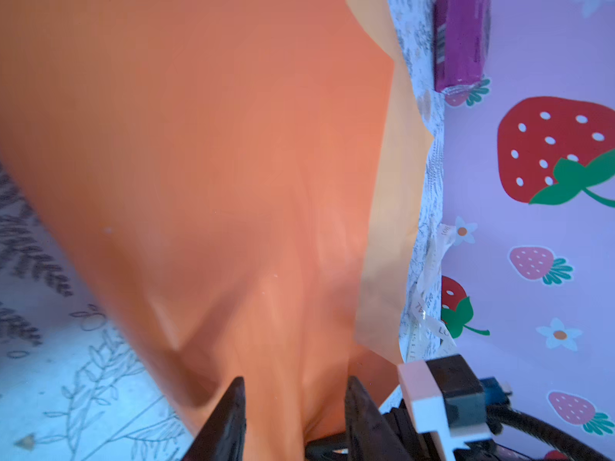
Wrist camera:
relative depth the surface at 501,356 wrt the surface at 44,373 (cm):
50
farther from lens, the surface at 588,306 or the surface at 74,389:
surface at 588,306
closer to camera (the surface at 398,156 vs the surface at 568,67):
surface at 398,156
